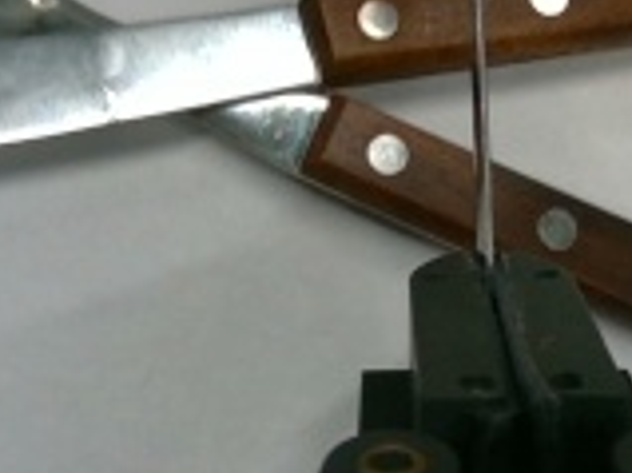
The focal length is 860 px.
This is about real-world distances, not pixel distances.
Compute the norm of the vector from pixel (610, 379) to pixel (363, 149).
5.6 cm
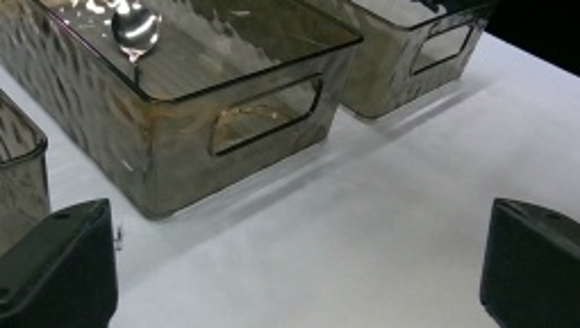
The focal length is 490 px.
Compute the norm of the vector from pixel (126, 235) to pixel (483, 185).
24.1 cm
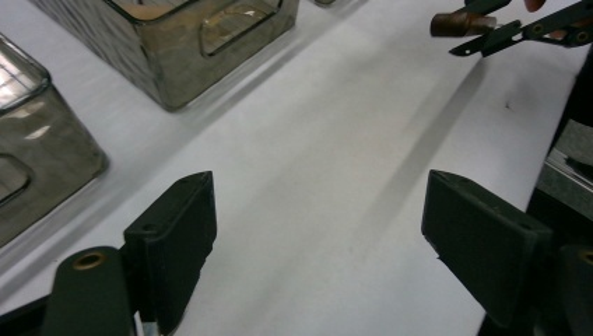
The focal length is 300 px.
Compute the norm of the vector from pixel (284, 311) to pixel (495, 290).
12.4 cm
